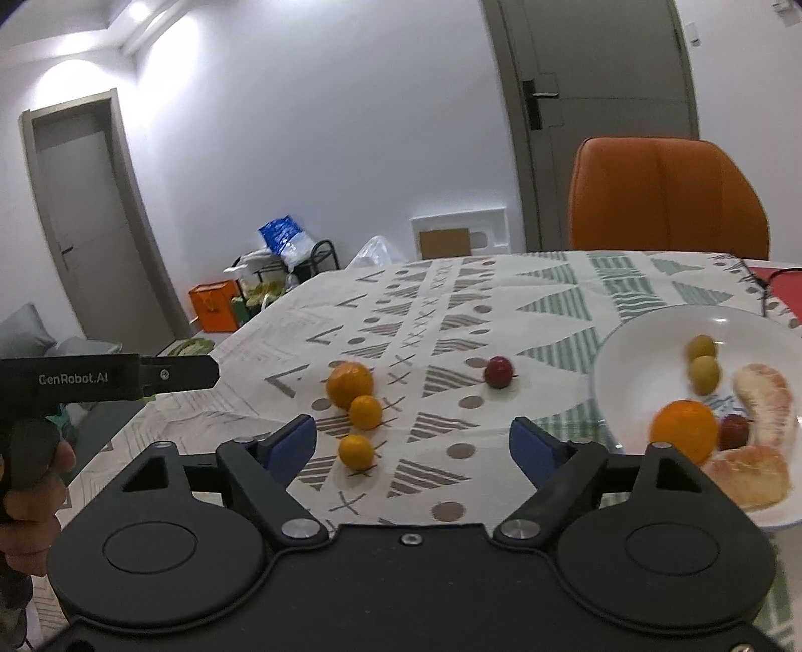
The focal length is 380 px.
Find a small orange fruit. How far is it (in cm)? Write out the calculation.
Location: (355, 451)
Opposite edges: (338, 448), (374, 456)
Size in pixels = sqrt((374 - 338)^2 + (456 - 448)^2) = 37 px
True size ≈ 2.4 cm
Distance from the camera = focal length * true size / size in pixels = 380 * 2.4 / 37 = 24.6 cm
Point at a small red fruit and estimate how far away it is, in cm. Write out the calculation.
Location: (499, 372)
Opposite edges: (492, 386), (506, 358)
Size in pixels = sqrt((506 - 492)^2 + (386 - 358)^2) = 31 px
True size ≈ 2.4 cm
Distance from the camera = focal length * true size / size in pixels = 380 * 2.4 / 31 = 29.4 cm
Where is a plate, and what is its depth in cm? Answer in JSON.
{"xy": [639, 367], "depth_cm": 23.4}
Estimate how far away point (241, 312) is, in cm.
223.2
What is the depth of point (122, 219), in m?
2.030
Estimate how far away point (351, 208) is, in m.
1.874
